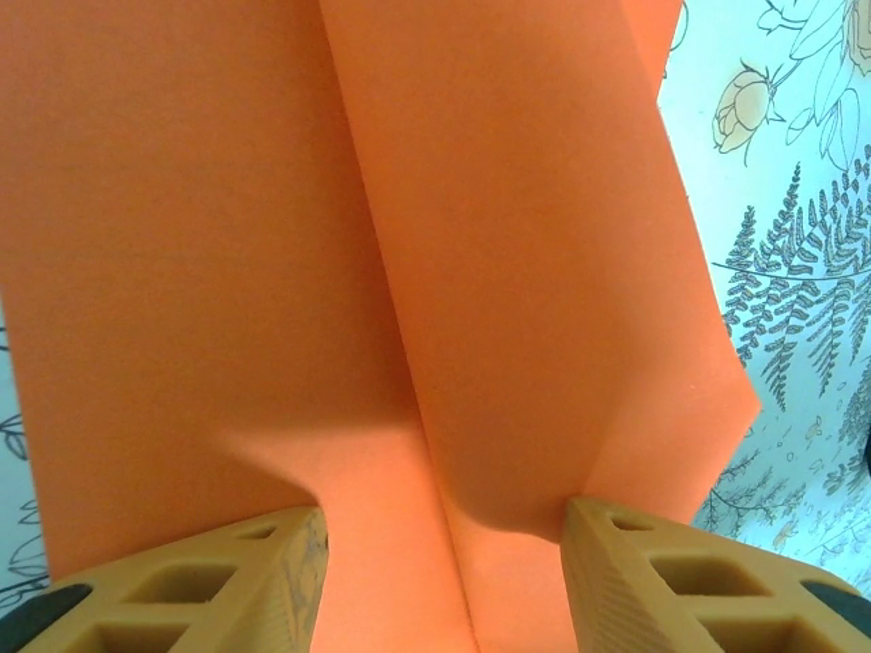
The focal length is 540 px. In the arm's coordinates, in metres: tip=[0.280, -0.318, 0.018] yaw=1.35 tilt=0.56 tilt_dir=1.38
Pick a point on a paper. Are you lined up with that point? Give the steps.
Paper: pixel (408, 272)
Where the gripper would land: (420, 502)
Gap right in the image ≈ -0.003 m
Gap up in the image ≈ 0.046 m
Image right, in the arm's axes = (cos(yaw), sin(yaw)) = (cos(1.35), sin(1.35)) = (0.219, 0.976)
Image up, in the arm's axes = (-sin(yaw), cos(yaw)) = (-0.976, 0.219)
Move = gap right × image right + gap up × image up = -0.003 × (0.219, 0.976) + 0.046 × (-0.976, 0.219) = (-0.046, 0.007) m
Target = tip + move = (0.280, -0.318) + (-0.046, 0.007) = (0.234, -0.311) m
Distance to move = √((-0.046)² + 0.007²) = 0.047 m
Lined up (within 0.02 m)? 0.047 ≥ 0.02, so no
